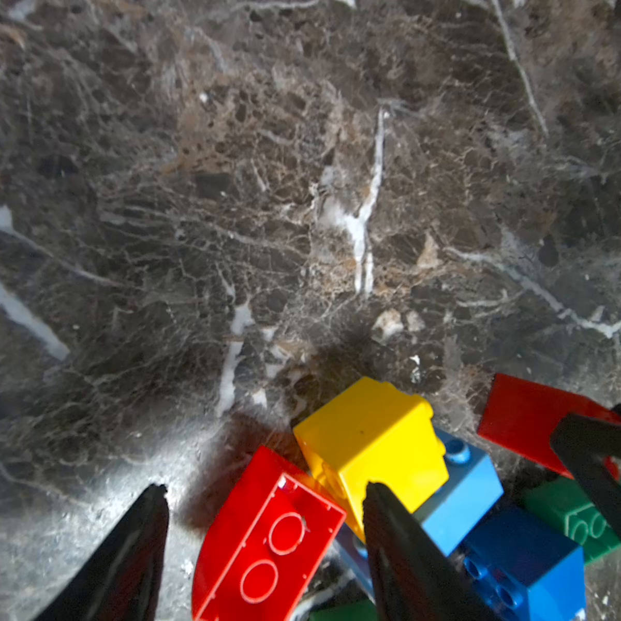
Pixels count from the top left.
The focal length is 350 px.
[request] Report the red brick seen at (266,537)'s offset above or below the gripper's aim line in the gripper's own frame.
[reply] 0.027 m down.
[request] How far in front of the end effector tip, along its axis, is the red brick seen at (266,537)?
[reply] Roughly 0.006 m.
